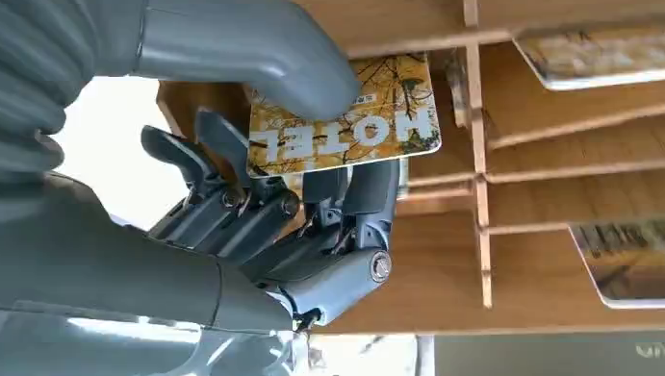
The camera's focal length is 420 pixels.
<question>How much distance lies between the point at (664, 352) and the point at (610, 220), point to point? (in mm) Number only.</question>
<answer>212</answer>
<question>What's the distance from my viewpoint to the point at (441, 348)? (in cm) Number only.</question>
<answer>34.6</answer>
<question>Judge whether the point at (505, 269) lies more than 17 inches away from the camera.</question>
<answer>no</answer>
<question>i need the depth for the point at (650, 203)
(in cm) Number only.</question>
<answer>15.1</answer>
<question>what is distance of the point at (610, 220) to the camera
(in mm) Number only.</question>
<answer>153</answer>
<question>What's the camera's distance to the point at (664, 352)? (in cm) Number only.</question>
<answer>28.5</answer>
